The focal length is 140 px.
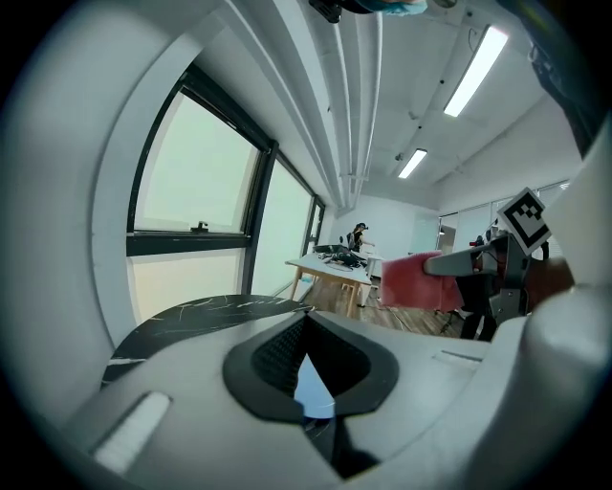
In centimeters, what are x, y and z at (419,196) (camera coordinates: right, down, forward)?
(369.5, -141.3, 383.8)

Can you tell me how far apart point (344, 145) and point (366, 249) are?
2956mm

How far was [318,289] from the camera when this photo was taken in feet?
8.904

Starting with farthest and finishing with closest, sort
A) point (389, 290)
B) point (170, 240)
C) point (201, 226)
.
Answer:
1. point (201, 226)
2. point (170, 240)
3. point (389, 290)

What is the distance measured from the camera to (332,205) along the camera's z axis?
361.3 centimetres

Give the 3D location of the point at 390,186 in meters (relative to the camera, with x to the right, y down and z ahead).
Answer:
(2.739, -1.735, 4.056)

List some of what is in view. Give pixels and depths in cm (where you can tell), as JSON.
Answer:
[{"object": "person", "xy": [360, 234], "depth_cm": 357.8}, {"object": "pink cloth", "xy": [413, 284], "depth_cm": 18.6}, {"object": "black marbled table", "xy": [206, 311], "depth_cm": 43.2}, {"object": "tall window", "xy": [192, 183]}, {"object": "desk", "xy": [330, 269], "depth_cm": 136.2}, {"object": "blue plate", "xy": [315, 386]}]

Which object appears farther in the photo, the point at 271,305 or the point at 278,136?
the point at 278,136

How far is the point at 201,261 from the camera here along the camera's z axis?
31.37 inches

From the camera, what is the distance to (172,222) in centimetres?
59.4

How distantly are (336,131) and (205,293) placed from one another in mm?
1684

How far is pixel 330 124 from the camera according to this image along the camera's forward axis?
1.063 metres

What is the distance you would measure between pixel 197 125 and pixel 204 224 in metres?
0.567

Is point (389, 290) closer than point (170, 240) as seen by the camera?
Yes

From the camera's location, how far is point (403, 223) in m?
3.937

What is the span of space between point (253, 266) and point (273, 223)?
22.59 inches

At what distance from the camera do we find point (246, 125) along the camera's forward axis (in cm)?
77.3

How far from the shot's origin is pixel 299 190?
2.137m
